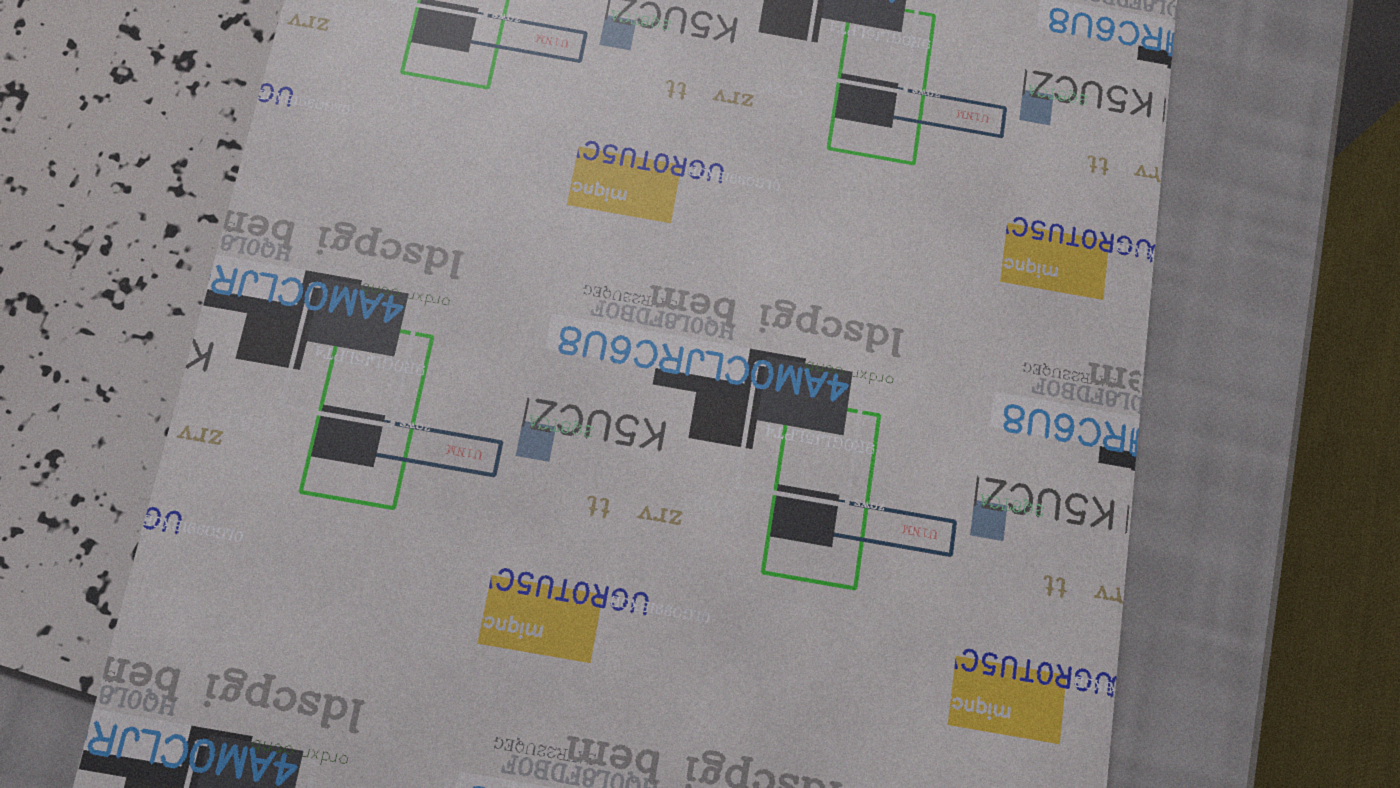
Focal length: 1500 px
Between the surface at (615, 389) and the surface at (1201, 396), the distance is 4.2 inches.
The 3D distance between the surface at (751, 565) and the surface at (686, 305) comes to 1.7 inches.
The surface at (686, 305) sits 9.7 inches from the camera.
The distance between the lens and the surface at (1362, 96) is 46.6 inches.
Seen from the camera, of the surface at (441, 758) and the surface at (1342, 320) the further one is the surface at (1342, 320).
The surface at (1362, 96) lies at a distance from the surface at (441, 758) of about 45.2 inches.
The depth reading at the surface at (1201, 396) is 10.5 inches.
